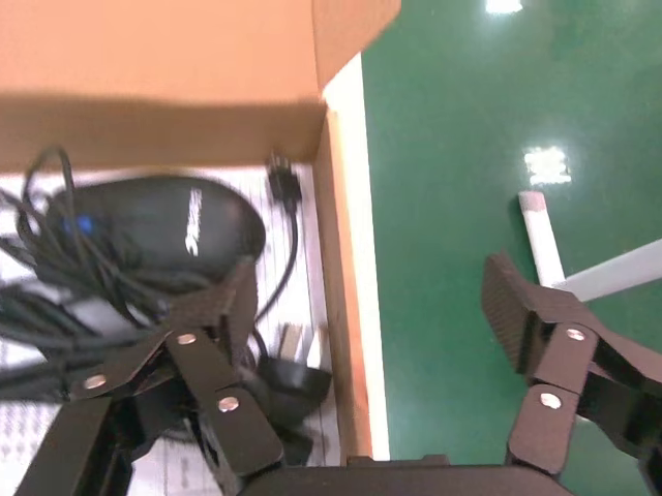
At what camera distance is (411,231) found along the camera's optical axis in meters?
0.912

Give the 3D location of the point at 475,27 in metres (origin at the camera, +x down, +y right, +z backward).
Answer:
(-0.522, 0.341, -1.055)

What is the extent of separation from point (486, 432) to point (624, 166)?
2.285ft

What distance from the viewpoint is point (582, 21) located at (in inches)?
43.73

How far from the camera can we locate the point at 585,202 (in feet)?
3.247

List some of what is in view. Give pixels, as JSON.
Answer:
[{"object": "mouse", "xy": [164, 222]}]

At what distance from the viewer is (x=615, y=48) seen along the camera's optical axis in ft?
3.635

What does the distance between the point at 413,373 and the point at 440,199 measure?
1.177 feet

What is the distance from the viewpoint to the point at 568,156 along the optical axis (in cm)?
101.3

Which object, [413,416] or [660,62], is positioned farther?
[660,62]

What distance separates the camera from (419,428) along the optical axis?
2.669ft

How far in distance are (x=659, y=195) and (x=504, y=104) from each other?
0.424 metres

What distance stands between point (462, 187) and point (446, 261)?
0.170 meters

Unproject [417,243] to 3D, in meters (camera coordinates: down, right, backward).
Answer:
(-0.009, 0.175, -0.908)

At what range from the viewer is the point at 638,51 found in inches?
44.05

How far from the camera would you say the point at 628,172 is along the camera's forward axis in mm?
1027
